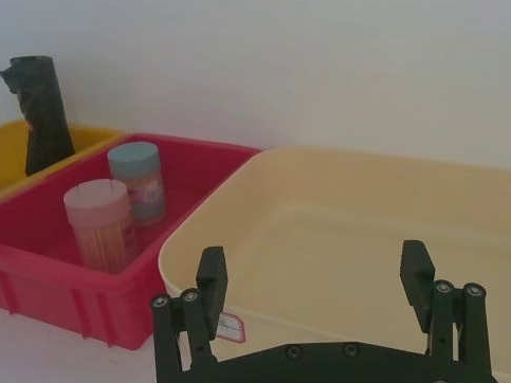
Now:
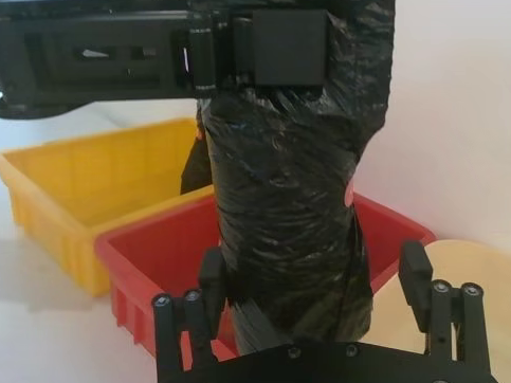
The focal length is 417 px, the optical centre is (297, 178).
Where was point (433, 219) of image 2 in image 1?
[258, 140]
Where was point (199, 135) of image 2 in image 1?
[30, 129]
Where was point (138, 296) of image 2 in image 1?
out of view
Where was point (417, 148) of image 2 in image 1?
[227, 84]
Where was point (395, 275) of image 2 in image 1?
[225, 183]
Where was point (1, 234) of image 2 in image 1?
out of view
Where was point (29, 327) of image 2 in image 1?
out of view
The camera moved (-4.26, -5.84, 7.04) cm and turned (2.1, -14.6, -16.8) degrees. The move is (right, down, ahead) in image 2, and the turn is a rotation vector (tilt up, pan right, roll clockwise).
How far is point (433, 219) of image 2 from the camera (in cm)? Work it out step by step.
Match in image 1: (258, 140)
Lens distortion: small
Corrected for the turn = (258, 140) rotated by (-2.1, 14.6, 16.8) degrees = (374, 161)
Disparity in x = 374 - 433 = -59 px
Pixels from centre = 374 - 297 = 77 px
Depth = (focal length * move right - pixels from centre * move ahead) / disparity = (417 * (-4.26) - 77 * 7.04) / (-59) = (-1776.42 - 542.08) / (-59) = -2318.5 / (-59) = 39.3 cm
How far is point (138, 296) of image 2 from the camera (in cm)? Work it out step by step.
Match in image 1: out of view, so can't triangulate
Depth ≈ 25.9 cm
